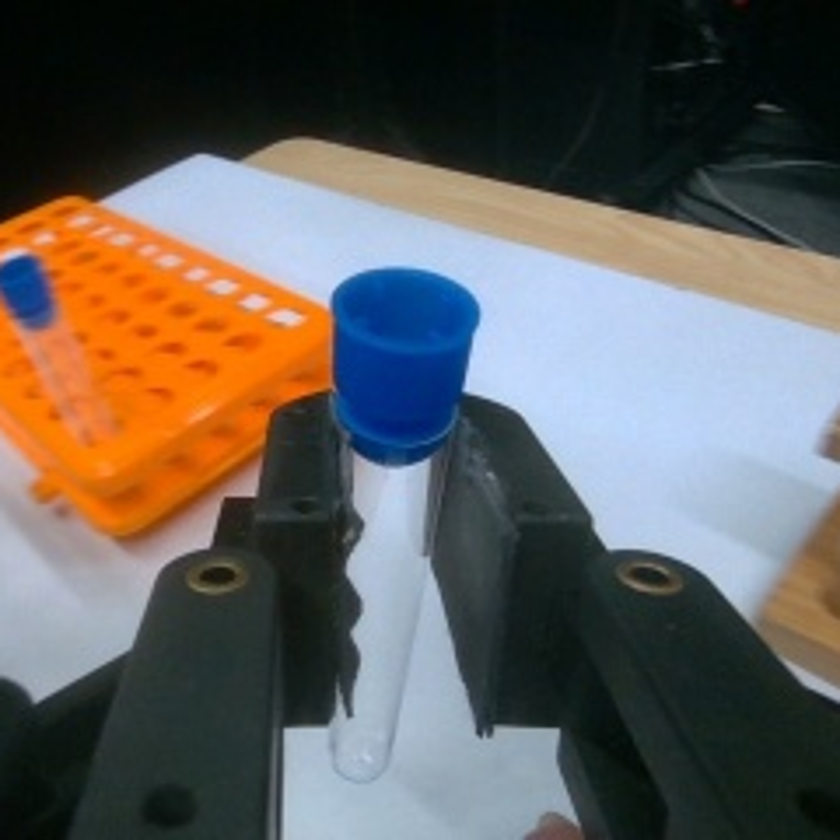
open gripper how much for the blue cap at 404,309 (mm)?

Something like 13 millimetres.

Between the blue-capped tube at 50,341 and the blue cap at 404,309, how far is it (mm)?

Best guess: 187 millimetres.

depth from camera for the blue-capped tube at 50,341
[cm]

Somewhere near 24.1 centimetres.

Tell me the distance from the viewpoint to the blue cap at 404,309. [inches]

About 3.1 inches from the camera.

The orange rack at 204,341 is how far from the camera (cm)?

It's 31.3 centimetres away.

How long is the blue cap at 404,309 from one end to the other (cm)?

2.0 centimetres.

